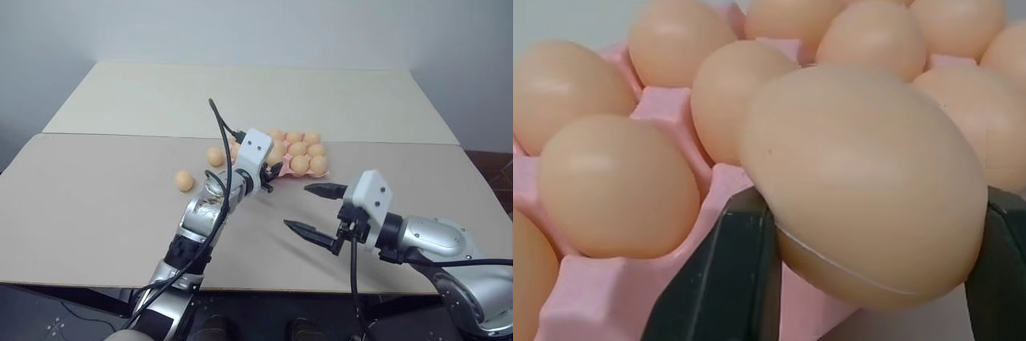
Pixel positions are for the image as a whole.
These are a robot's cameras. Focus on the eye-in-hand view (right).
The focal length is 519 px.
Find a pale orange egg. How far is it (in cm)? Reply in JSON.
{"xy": [859, 167], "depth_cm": 8.1}
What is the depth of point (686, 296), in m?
0.069
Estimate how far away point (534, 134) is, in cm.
15.9
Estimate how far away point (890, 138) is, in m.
0.083
